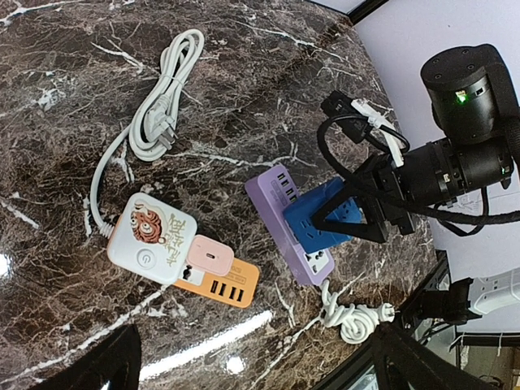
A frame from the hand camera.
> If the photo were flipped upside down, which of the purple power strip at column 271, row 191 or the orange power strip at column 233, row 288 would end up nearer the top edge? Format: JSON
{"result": "the orange power strip"}
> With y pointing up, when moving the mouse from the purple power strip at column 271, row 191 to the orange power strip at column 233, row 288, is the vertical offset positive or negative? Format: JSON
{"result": "negative"}
